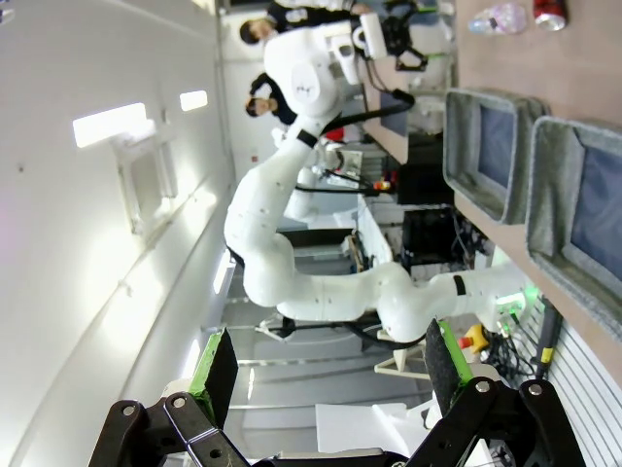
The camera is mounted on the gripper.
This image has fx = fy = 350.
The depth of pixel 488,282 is 0.82 m.
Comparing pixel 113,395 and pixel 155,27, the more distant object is pixel 155,27.
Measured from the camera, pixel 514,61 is 0.53 m away.
